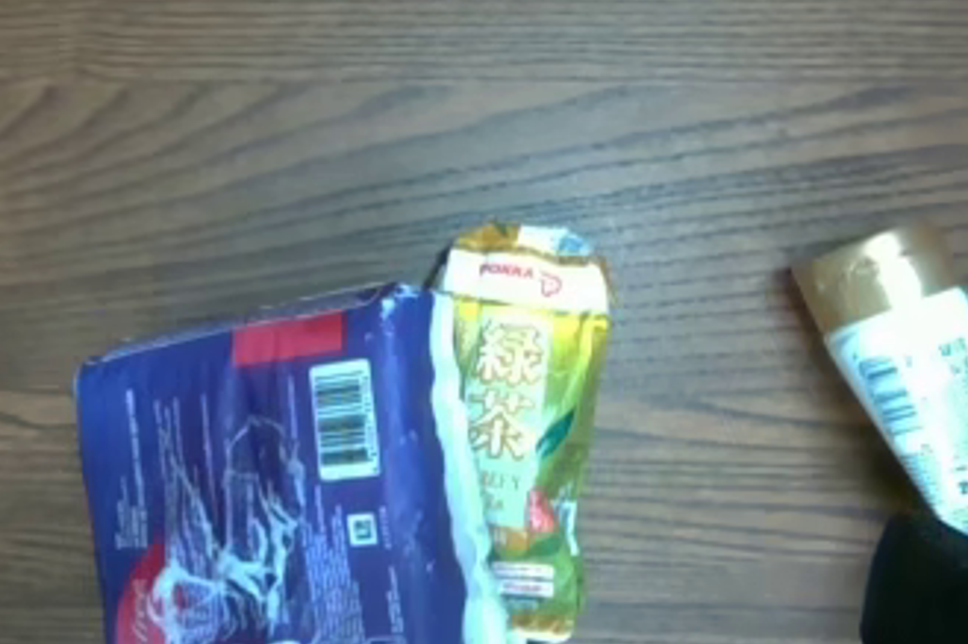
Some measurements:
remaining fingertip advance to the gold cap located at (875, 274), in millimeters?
Roughly 208 millimeters.

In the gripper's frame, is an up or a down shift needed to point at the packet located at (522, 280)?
Move the gripper down.

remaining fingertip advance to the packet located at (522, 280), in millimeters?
Roughly 214 millimeters.

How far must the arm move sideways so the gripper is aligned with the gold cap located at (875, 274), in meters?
About 0.177 meters right.

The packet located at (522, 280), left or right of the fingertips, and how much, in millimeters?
Should be 60 millimeters right.

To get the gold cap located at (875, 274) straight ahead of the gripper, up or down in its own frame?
Shift down.

